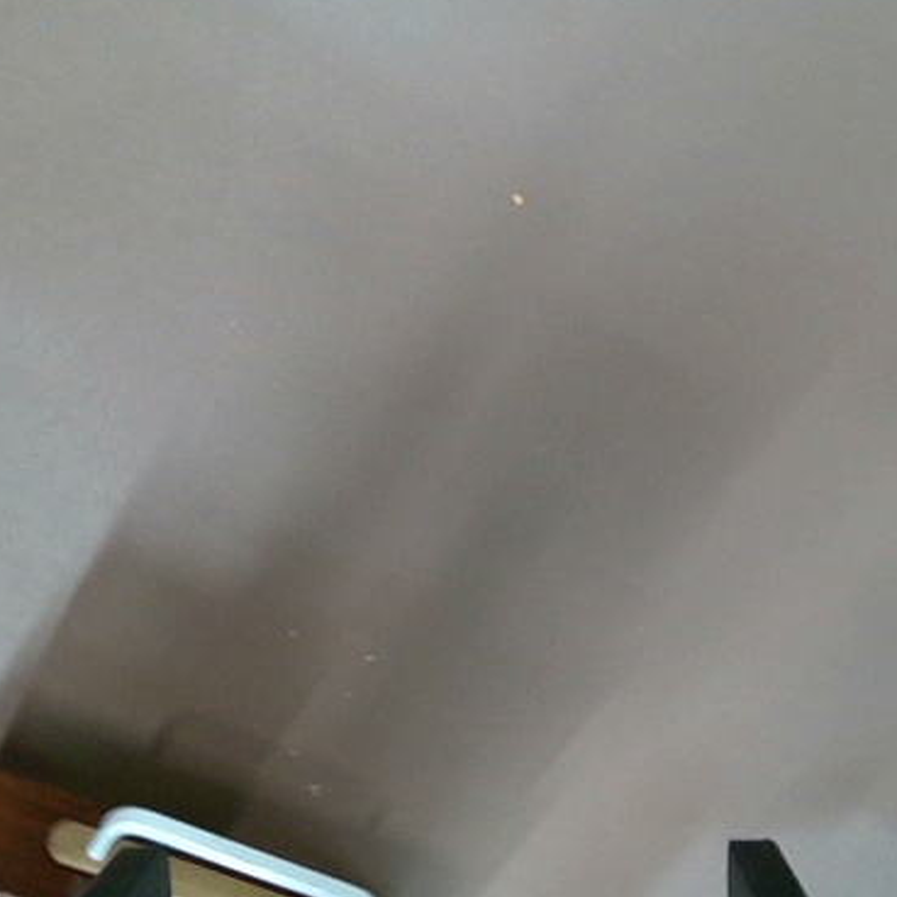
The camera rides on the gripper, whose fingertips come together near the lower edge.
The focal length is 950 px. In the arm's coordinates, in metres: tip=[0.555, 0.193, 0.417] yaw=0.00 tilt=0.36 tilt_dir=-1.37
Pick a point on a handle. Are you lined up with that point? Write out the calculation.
Handle: pixel (242, 861)
Going straight down, the gripper lands at: (430, 282)
Error right in the image ≈ -0.118 m
Error up in the image ≈ -0.280 m
Image right, in the arm's axes = (cos(yaw), sin(yaw)) = (cos(0.00), sin(0.00)) = (1.000, 0.000)
Image up, in the arm's axes = (-sin(yaw), cos(yaw)) = (0.000, 1.000)
Move = error right · image right + error up · image up = -0.118 · (1.000, 0.000) + (-0.280) · (0.000, 1.000) = (-0.118, -0.280) m
New position = tip + move = (0.555, 0.193) + (-0.118, -0.280) = (0.437, -0.087) m
Length of the move = √((-0.118)² + (-0.280)²) = 0.304 m
Lined up (within 0.02 m)? 0.304 ≥ 0.02, so no
